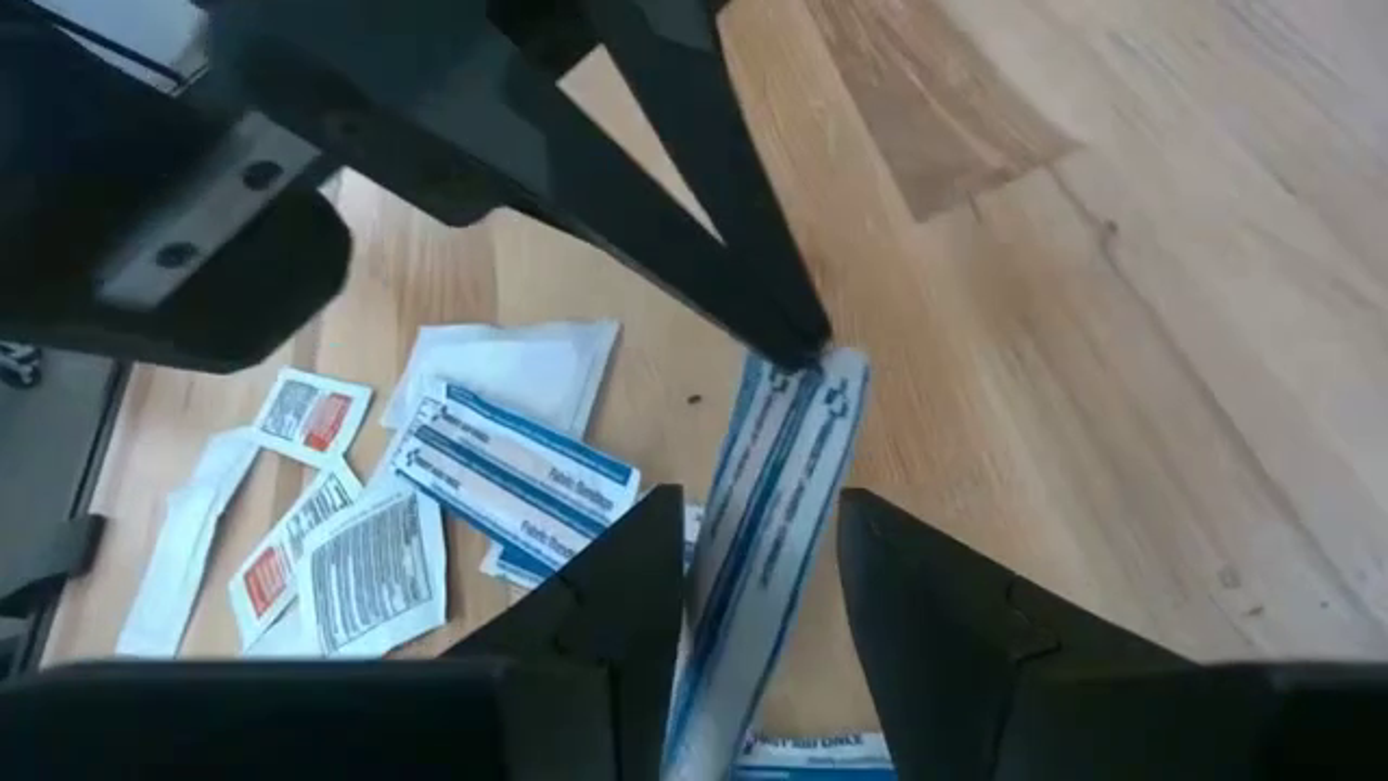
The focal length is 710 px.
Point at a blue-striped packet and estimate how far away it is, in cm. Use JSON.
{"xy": [517, 478], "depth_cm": 19.9}
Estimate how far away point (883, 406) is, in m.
0.161
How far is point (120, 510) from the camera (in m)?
0.295
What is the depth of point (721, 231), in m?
0.105
